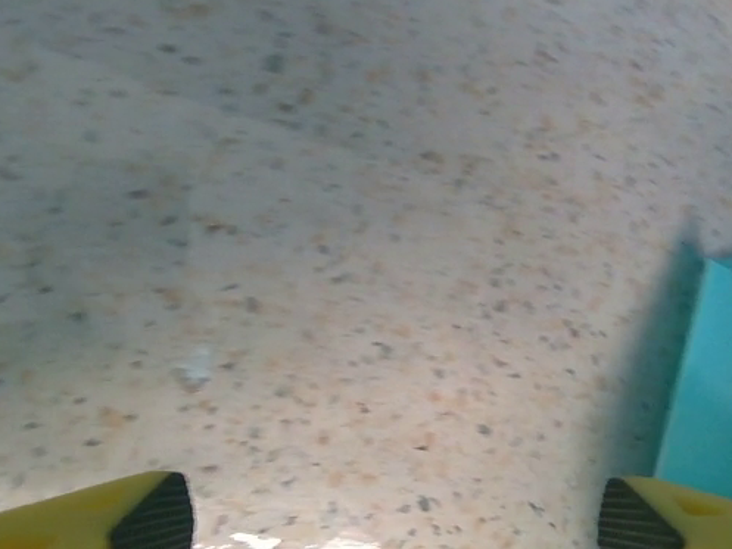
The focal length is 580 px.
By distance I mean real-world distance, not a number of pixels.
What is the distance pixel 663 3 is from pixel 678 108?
0.105 feet

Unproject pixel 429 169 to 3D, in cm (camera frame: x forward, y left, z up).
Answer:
(14.7, -1.6, 2.7)

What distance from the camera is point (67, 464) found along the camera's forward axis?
12.0cm

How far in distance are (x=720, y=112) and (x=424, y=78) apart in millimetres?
113

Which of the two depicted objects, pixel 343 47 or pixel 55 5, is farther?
pixel 343 47

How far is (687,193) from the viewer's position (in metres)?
0.18

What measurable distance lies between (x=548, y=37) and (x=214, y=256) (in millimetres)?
109

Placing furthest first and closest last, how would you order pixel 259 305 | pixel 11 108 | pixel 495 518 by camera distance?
pixel 495 518, pixel 259 305, pixel 11 108

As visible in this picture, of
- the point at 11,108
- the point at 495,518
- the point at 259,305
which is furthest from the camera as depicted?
the point at 495,518

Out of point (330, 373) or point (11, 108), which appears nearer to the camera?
point (11, 108)

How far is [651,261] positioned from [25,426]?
17.7cm

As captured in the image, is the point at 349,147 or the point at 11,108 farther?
the point at 349,147

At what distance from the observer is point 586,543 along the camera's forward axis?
0.591 feet

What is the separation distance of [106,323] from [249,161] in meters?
0.05

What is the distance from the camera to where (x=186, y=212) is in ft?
0.41

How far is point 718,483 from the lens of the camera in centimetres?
17.5

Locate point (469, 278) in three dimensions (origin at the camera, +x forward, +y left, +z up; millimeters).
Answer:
(154, -28, -1)

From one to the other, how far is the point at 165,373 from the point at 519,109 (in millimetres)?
113

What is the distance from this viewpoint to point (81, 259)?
0.12 metres

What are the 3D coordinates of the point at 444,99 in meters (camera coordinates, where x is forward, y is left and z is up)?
(0.147, -0.020, 0.045)

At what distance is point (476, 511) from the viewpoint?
0.16 meters

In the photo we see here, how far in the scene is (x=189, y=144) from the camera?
0.12 meters

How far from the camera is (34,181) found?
0.374ft
